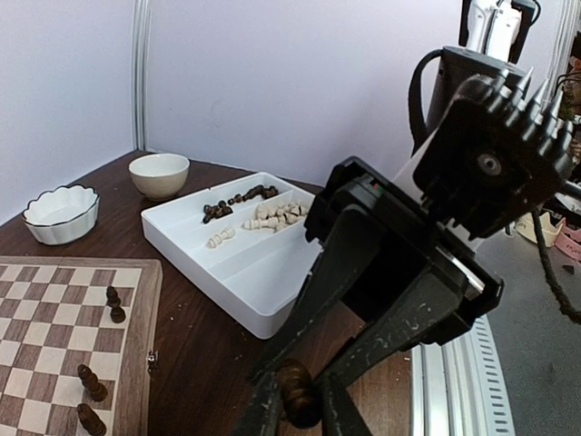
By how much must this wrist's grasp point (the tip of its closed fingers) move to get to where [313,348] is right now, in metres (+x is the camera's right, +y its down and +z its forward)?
(0.015, 0.078, 0.220)

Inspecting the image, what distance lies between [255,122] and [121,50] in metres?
0.417

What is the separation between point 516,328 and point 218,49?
82.9 cm

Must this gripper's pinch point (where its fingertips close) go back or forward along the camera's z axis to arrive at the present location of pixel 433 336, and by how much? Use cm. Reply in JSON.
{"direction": "forward", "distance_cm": 5.3}

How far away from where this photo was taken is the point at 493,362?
0.306 m

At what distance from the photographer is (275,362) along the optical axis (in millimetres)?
100

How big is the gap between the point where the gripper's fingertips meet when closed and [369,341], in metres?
0.028

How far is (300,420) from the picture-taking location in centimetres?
8.5

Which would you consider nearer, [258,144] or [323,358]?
[323,358]

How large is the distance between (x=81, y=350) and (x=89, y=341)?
0.044 feet

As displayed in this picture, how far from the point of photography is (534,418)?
23.2 centimetres

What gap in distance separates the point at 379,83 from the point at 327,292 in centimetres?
62.2

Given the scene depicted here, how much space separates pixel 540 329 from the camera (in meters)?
0.359

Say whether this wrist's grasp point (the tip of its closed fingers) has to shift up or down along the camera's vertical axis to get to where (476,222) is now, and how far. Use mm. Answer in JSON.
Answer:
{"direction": "up", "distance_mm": 54}

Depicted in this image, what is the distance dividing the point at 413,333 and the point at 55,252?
19.14 inches

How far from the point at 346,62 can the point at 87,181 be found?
2.063ft

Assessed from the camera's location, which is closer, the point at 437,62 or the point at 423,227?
the point at 423,227

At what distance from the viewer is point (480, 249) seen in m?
0.544

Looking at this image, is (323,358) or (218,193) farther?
(218,193)

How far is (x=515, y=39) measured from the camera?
24.2 cm

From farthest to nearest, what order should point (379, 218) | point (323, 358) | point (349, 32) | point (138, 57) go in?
point (138, 57), point (349, 32), point (323, 358), point (379, 218)

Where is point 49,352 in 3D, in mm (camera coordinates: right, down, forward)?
(-243, 122, 212)

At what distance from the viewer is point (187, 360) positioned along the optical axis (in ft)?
0.904

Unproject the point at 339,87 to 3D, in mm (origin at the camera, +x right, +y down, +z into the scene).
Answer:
(89, -310, 630)

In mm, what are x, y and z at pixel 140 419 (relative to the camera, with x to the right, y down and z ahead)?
(-129, 156, 193)

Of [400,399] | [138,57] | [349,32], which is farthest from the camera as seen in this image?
[138,57]

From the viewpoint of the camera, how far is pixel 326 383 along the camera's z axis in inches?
3.28
